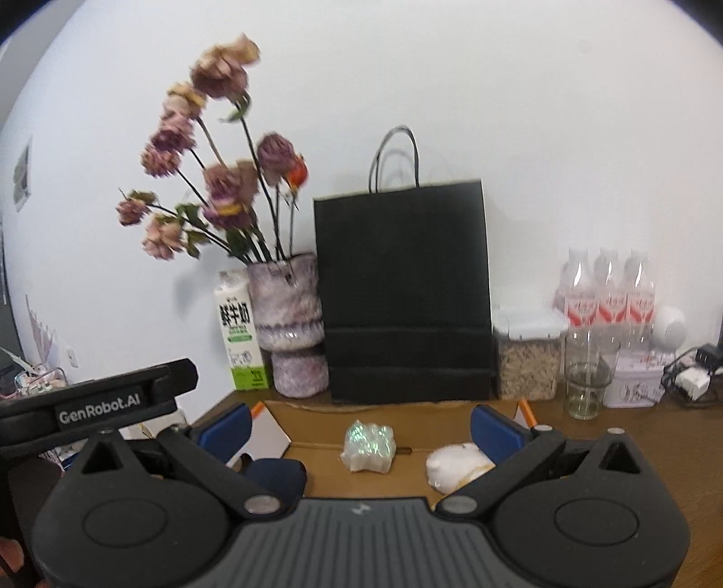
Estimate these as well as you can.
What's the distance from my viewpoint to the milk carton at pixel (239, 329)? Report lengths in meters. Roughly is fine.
0.60 m

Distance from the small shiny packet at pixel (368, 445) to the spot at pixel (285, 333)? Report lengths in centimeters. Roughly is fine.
25 cm

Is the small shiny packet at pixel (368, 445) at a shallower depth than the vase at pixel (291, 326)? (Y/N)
Y

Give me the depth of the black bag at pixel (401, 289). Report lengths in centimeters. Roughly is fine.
47 cm

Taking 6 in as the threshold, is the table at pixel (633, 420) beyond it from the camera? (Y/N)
Y

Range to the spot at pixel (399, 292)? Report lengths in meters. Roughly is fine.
0.48 m

